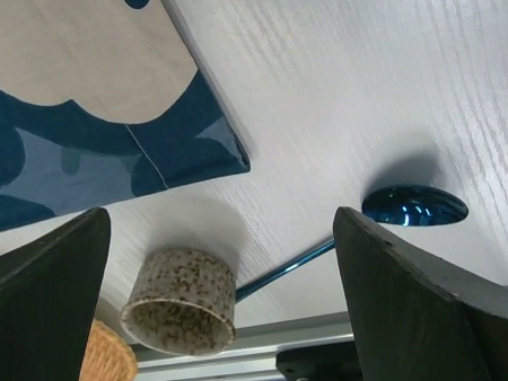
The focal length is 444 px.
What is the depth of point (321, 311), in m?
0.314
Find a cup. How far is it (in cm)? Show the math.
Location: (181, 301)
Edges: (128, 301), (235, 301)
Size in the image = 235 - 128 = 107 px
Real size ≈ 6.5 cm
Distance = focal length · real size / size in the image = 444 · 6.5 / 107 = 27.0 cm
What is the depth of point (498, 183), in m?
0.217
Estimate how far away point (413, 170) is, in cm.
21.8
